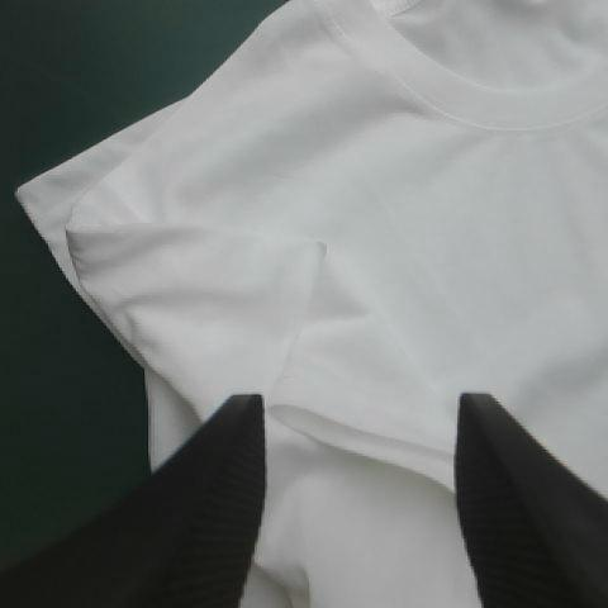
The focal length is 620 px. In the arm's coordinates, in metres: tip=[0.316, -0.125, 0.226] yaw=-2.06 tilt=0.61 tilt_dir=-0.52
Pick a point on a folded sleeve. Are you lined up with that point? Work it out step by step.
Folded sleeve: at (200, 305)
Where the gripper would land, going straight down: (360, 433)
Offset right in the picture ≈ -0.067 m
Offset up in the picture ≈ 0.055 m
Picture right, in the arm's axes = (cos(yaw), sin(yaw)) = (cos(-2.06), sin(-2.06)) = (-0.470, -0.883)
Picture up, in the arm's axes = (-sin(yaw), cos(yaw)) = (0.883, -0.470)
Move = offset right × picture right + offset up × picture up = -0.067 × (-0.470, -0.883) + 0.055 × (0.883, -0.470) = (0.080, 0.033) m
Target = tip + move = (0.316, -0.125) + (0.080, 0.033) = (0.396, -0.092) m
Distance to move = √(0.080² + 0.033²) = 0.087 m
Lined up (within 0.02 m)? 0.087 ≥ 0.02, so no
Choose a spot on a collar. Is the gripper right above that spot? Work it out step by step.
Collar: at (531, 108)
Where the gripper would land, going straight down: (360, 433)
Offset right in the picture ≈ 0.086 m
Offset up in the picture ≈ 0.148 m
Picture right, in the arm's axes = (cos(yaw), sin(yaw)) = (cos(-2.06), sin(-2.06)) = (-0.470, -0.883)
Picture up, in the arm's axes = (-sin(yaw), cos(yaw)) = (0.883, -0.470)
Move = offset right × picture right + offset up × picture up = 0.086 × (-0.470, -0.883) + 0.148 × (0.883, -0.470) = (0.090, -0.145) m
Target = tip + move = (0.316, -0.125) + (0.090, -0.145) = (0.406, -0.270) m
Distance to move = √(0.090² + (-0.145)²) = 0.171 m
Lined up (within 0.02 m)? 0.171 ≥ 0.02, so no
